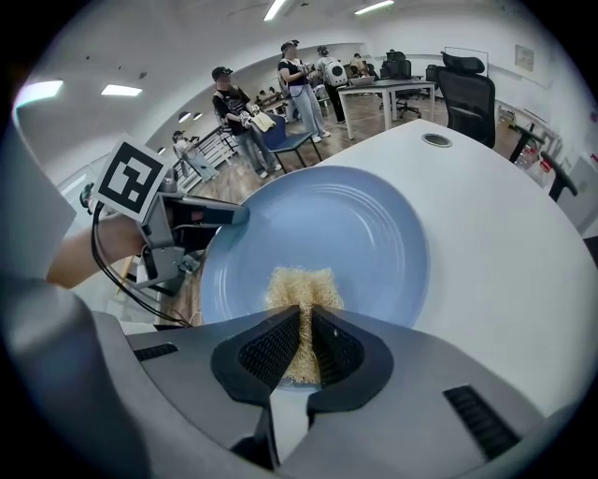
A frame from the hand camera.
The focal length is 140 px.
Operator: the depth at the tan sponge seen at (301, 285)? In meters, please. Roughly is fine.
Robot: 0.12 m
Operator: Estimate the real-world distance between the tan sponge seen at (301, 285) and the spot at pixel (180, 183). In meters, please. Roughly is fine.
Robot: 5.63 m
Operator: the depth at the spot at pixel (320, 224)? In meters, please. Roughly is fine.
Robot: 0.18 m
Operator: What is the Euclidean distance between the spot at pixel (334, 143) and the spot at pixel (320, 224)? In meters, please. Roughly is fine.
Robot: 2.29 m
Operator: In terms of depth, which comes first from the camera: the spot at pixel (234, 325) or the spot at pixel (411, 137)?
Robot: the spot at pixel (234, 325)
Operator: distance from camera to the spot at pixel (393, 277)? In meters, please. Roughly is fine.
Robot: 0.11 m
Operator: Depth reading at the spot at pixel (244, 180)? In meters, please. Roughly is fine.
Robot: 2.32 m
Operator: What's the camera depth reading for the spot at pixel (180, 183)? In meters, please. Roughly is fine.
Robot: 3.54 m
